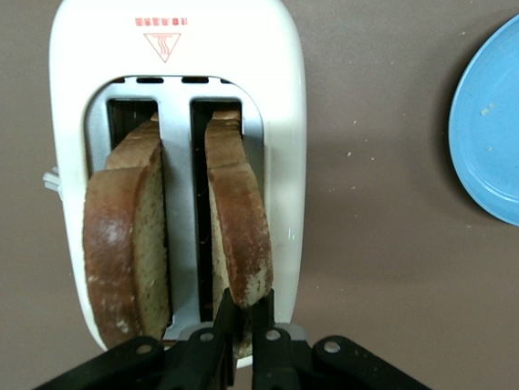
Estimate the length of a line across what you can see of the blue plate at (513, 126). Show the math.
Actual size ≈ 16.7 cm
Edge pixels: (503, 26), (503, 220)
Apparent size = 220 - 26 = 194 px
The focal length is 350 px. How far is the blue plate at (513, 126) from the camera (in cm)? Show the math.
Depth = focal length * actual size / apparent size = 350 * 16.7 / 194 = 30.1 cm
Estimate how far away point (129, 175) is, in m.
0.15
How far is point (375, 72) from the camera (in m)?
0.31
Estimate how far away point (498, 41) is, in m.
0.28
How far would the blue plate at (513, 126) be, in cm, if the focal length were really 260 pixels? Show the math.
Depth = focal length * actual size / apparent size = 260 * 16.7 / 194 = 22.4 cm
